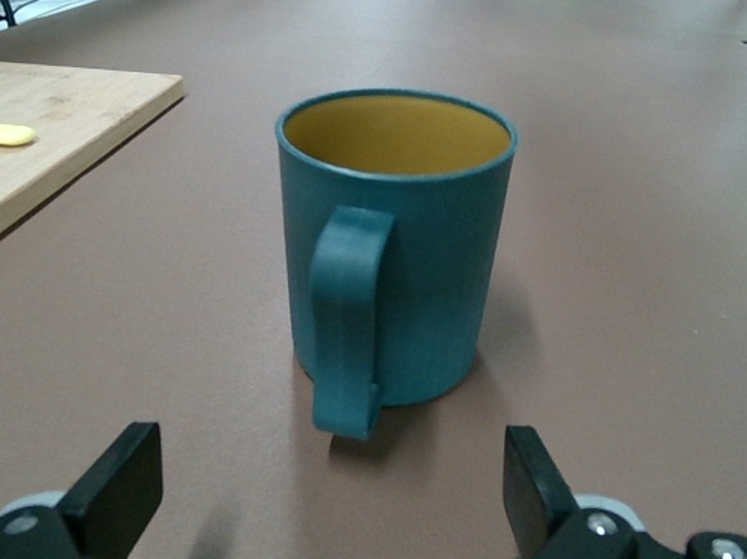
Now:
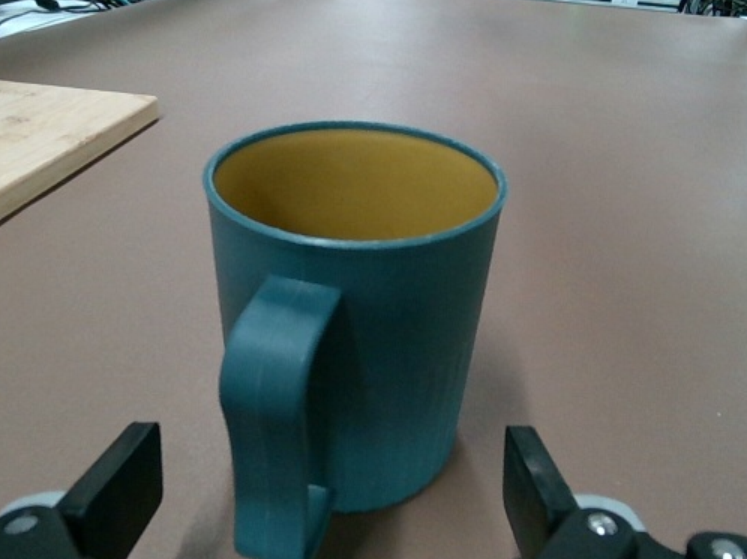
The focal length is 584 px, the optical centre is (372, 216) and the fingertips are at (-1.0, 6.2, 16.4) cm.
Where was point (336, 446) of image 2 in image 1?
[387, 347]
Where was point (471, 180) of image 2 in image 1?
[487, 132]
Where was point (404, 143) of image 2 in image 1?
[429, 105]
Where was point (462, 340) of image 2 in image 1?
[484, 262]
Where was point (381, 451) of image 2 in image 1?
[420, 354]
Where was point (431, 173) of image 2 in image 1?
[453, 129]
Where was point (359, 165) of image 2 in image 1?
[392, 124]
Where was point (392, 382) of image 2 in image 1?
[430, 293]
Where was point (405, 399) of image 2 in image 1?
[440, 308]
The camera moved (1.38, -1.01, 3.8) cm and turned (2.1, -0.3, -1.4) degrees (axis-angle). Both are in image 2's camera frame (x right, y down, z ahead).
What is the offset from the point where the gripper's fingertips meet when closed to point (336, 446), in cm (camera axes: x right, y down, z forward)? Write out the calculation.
In image 1: (387, 347)
Lens distortion: small
Corrected for the turn = (387, 347) rotated by (-2.1, 0.3, 1.4) degrees = (387, 370)
Shift in y = 370 − 446 = -76 px
Pixels from centre = 370 − 216 = 154 px
Depth = (focal length × move down − pixels from centre × move ahead) ÷ shift = (584 × (-1.01) − 154 × 3.8) ÷ (-76) = (-589.84 − 585.2) ÷ (-76) = -1175.04 ÷ (-76) = 15.5 cm
Right of the camera = (x − centre x) × depth ÷ focal length = (336 − 372) × 15.5 ÷ 584 = -1.0 cm
Down from the camera = (y − centre y) × depth ÷ focal length = (446 − 216) × 15.5 ÷ 584 = 6.1 cm
From the fingertips = (right, down, depth) − fingertips = (-1.0, 6.1, 15.5) − (-1.0, 6.2, 16.4) = (0.0, -0.1, -0.9) cm
Is that point where the fingertips would close? yes
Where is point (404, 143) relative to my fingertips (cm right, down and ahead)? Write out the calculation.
In image 1: (429, 105)
Lens distortion: small
Corrected for the turn = (429, 105) rotated by (-2.1, 0.3, 1.4) degrees = (434, 128)
Shift in x = 434 − 404 = 30 px
Pixels from centre = 434 − 372 = 62 px
Depth = (focal length × move right − pixels from centre × move ahead) ÷ shift = (584 × 1.38 − 62 × 3.8) ÷ 30 = (805.92 − 235.6) ÷ 30 = 570.32 ÷ 30 = 19.0 cm
Right of the camera = (x − centre x) × depth ÷ focal length = (404 − 372) × 19.0 ÷ 584 = 1.0 cm
Down from the camera = (y − centre y) × depth ÷ focal length = (143 − 216) × 19.0 ÷ 584 = -2.4 cm
From the fingertips = (right, down, depth) − fingertips = (1.0, -2.4, 19.0) − (-1.0, 6.2, 16.4) = (2.0, -8.6, 2.6) cm
Is that point where the fingertips would close? no
